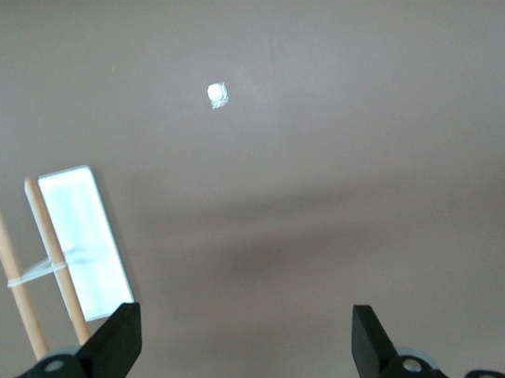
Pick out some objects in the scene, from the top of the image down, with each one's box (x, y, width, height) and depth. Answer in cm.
- white rectangular panel: [38, 166, 95, 155]; 56.6 cm
- wooden dowel: [25, 178, 66, 167]; 46.8 cm

